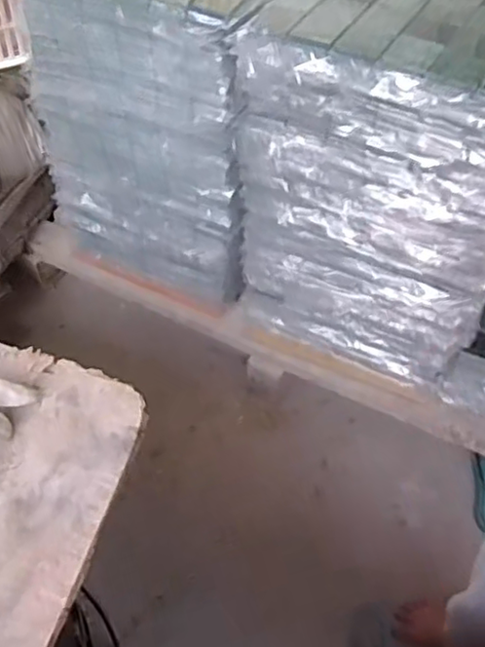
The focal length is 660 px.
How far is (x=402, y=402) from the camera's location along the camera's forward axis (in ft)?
3.39

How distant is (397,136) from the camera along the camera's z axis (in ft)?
2.40

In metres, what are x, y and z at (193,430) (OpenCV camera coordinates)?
(-0.088, 0.184, 1.113)

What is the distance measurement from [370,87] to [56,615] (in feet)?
1.92

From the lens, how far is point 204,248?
3.436ft

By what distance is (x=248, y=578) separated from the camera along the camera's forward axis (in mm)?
944

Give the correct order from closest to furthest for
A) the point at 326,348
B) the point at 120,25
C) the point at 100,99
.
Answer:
1. the point at 120,25
2. the point at 100,99
3. the point at 326,348

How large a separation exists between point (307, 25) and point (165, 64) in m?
0.19

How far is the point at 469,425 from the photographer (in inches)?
38.83

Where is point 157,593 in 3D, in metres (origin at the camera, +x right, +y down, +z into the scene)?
(-0.127, 0.398, 0.936)

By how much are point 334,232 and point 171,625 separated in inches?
23.20

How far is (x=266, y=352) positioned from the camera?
1105 mm

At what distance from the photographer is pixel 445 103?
2.216ft

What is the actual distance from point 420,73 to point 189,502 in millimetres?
677

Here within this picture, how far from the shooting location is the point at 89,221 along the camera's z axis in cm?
112.6

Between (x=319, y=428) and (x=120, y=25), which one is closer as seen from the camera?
(x=120, y=25)

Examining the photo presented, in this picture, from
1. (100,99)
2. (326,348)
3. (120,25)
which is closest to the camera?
(120,25)

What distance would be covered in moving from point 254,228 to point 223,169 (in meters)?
0.09

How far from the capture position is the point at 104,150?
0.99 m

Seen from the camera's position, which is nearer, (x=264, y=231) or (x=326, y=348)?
(x=264, y=231)

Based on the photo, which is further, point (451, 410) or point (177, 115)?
point (451, 410)

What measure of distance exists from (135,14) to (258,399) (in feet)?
2.01

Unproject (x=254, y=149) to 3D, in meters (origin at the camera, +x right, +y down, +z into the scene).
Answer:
(0.011, -0.214, 0.839)
